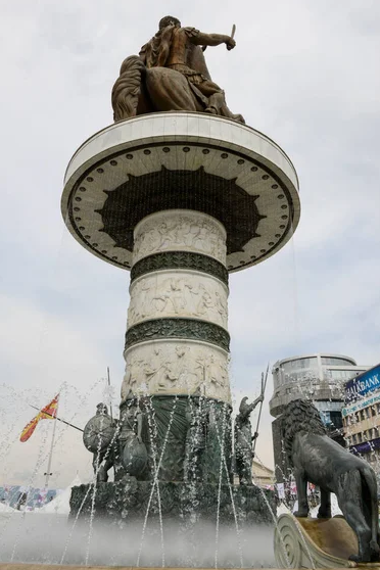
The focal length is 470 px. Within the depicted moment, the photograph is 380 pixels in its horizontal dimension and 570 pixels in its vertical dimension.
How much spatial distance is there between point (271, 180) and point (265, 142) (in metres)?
0.94

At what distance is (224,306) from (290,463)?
19.3 feet

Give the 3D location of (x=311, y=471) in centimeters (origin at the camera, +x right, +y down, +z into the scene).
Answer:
(124, 191, 486)

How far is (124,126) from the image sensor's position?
33.6 ft

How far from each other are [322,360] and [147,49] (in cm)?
5499

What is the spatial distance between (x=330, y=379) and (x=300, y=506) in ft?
193

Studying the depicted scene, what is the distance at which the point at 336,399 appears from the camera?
183 ft

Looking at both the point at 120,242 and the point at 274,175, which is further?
the point at 120,242

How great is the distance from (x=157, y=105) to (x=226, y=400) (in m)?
7.41

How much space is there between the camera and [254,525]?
810 centimetres

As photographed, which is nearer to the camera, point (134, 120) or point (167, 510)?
point (167, 510)

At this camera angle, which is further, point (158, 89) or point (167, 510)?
point (158, 89)

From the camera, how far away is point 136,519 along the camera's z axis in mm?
7805

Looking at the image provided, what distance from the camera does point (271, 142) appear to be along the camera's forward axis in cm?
1070

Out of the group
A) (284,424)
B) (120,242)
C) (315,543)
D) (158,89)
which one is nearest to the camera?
(315,543)

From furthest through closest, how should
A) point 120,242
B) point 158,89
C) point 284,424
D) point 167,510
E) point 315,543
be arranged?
point 120,242, point 158,89, point 167,510, point 284,424, point 315,543

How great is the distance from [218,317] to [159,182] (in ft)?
11.4

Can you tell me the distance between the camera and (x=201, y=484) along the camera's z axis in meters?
8.23

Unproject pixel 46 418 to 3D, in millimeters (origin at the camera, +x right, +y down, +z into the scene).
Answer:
(-6217, 5767, 20410)

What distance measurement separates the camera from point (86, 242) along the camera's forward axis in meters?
14.0

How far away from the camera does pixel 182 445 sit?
905cm

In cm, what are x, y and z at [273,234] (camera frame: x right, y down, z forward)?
(238, -145, 1343)

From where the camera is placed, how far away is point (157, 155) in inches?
411
